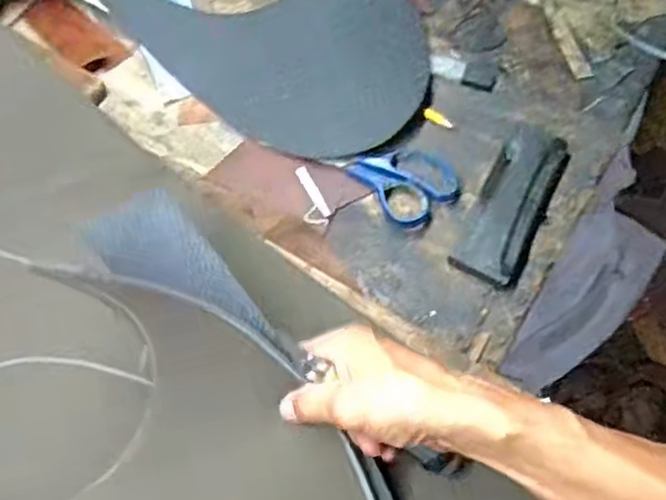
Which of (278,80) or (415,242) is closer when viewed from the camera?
(415,242)

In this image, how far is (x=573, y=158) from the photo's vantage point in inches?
23.81

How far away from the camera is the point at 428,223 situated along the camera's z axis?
1.906 ft

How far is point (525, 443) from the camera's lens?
366 millimetres

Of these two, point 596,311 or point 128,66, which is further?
point 596,311

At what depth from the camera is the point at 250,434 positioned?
534mm

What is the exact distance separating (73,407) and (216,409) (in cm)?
10.8

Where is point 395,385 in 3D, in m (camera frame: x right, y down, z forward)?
(0.036, 0.077, 0.386)

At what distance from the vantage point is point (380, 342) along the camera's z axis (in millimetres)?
412

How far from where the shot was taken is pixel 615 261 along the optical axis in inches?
51.39

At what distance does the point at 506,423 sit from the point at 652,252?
1.148m

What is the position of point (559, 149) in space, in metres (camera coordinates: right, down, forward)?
(0.198, -0.088, 0.598)

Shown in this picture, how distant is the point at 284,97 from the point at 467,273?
0.787 feet

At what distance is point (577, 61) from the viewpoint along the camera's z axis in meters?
0.664

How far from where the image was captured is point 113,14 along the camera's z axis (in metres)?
0.668

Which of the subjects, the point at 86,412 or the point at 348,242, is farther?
the point at 348,242

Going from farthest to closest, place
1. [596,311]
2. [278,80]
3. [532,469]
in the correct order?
[596,311] > [278,80] > [532,469]

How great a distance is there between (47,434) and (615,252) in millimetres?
1099

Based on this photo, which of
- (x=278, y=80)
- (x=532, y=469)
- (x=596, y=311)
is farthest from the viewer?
(x=596, y=311)

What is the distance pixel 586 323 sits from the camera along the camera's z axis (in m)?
1.334

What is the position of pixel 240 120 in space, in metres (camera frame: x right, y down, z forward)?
(-0.086, -0.120, 0.628)

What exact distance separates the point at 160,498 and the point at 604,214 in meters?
1.029

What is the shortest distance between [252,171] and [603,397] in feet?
3.367
